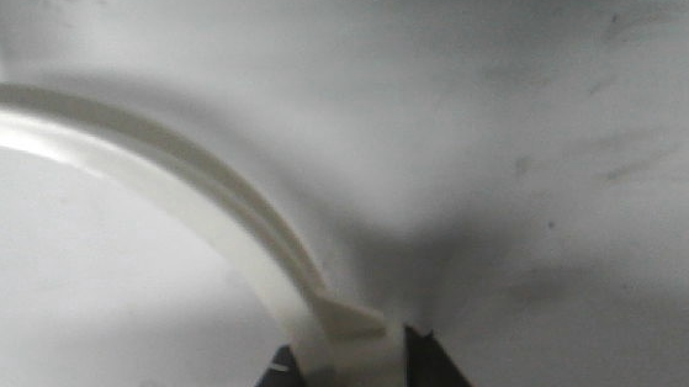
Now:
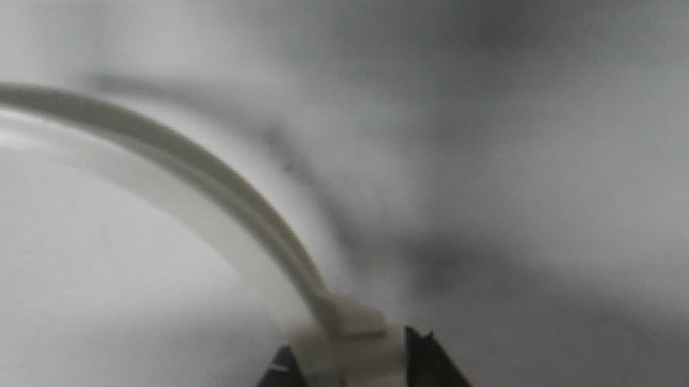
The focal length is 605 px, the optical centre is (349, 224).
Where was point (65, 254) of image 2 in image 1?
out of view
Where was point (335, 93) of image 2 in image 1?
out of view
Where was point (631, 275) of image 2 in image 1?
out of view
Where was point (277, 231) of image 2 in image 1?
moved
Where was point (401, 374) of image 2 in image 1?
moved
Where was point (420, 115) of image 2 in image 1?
out of view
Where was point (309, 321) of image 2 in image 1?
moved
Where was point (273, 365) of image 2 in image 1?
on the gripper
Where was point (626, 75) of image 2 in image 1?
out of view
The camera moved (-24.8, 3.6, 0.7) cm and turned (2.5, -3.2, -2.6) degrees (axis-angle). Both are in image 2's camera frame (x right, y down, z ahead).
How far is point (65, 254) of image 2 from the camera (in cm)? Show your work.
Same point in image 1: out of view, so can't triangulate
Depth by eye: about 14.4 cm
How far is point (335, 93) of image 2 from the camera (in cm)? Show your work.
Same point in image 1: out of view, so can't triangulate
Depth by eye: about 13.3 cm
